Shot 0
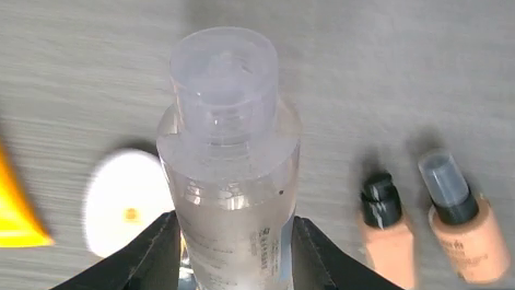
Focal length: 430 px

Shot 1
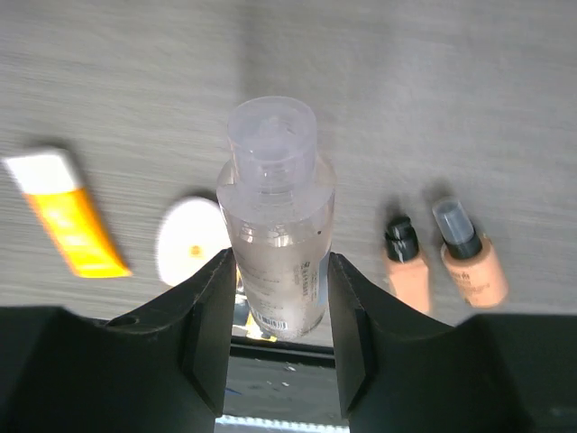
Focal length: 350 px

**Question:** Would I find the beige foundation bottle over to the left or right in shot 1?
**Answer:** Right.

